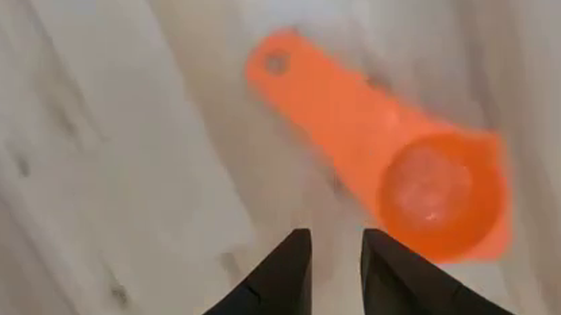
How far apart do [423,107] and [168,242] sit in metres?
0.139

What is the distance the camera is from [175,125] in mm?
203

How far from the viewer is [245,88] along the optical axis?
20.2 centimetres

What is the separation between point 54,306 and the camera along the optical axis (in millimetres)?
217

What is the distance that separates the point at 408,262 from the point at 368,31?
0.467ft

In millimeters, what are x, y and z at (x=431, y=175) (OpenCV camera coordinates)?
(69, 8, 197)

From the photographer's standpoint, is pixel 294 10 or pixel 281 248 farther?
pixel 294 10

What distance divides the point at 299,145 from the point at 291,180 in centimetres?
1.8

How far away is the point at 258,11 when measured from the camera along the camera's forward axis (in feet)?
0.641

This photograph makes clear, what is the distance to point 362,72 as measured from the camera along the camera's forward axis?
0.204 meters

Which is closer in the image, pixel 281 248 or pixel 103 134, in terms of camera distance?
pixel 281 248

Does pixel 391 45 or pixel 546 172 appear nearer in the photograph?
pixel 391 45

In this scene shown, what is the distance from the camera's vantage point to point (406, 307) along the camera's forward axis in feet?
0.228

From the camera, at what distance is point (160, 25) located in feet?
0.633

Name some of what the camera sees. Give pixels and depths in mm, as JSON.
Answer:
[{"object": "orange measuring cup", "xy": [400, 150], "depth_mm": 190}]

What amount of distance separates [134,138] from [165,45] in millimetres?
44

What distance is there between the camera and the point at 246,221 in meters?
0.217

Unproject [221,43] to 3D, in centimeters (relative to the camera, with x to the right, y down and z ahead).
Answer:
(-2.6, -5.0, 19.7)
